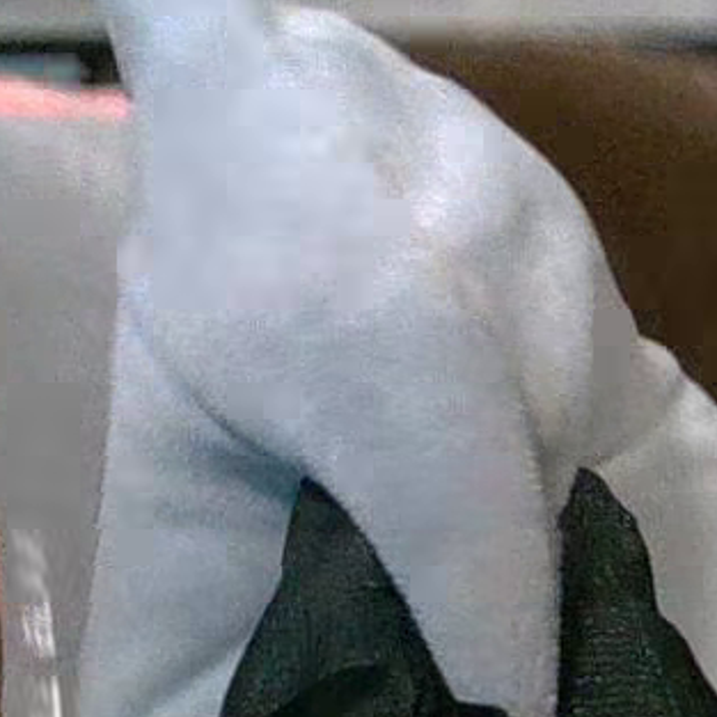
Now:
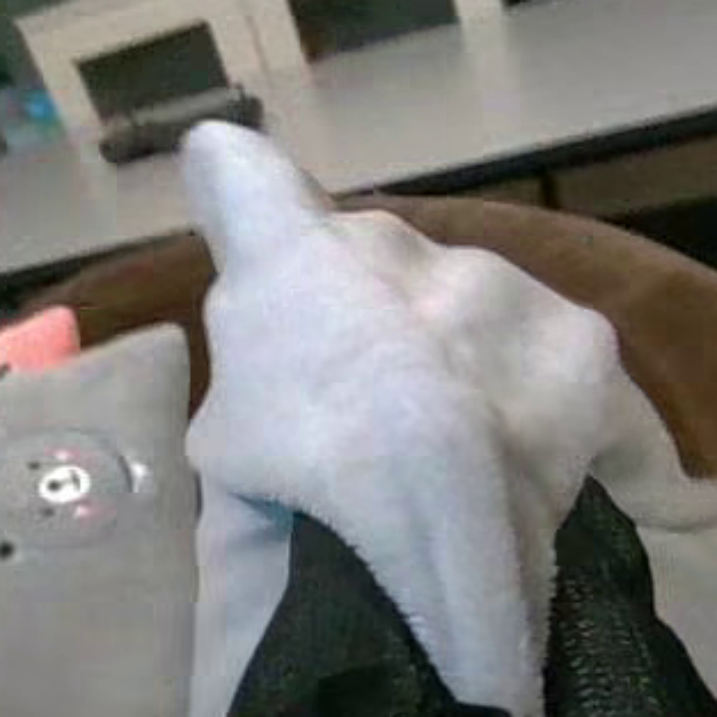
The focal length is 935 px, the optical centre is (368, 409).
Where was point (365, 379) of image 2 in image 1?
moved
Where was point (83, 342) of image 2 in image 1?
hidden
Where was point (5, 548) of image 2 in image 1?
hidden
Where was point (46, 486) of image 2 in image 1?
hidden
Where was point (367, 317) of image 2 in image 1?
moved
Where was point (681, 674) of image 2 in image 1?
on the gripper
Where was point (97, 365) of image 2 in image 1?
hidden
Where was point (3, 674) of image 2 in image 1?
hidden
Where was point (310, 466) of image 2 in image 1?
moved
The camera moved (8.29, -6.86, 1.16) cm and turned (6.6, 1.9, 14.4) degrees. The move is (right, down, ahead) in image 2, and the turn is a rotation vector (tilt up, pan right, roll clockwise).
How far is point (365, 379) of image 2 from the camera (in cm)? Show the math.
In image 1: it moved, so can't triangulate
Depth by eye ≈ 7.6 cm
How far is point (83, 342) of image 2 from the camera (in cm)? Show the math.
In image 1: hidden, so can't triangulate
Depth by eye ≈ 71.4 cm
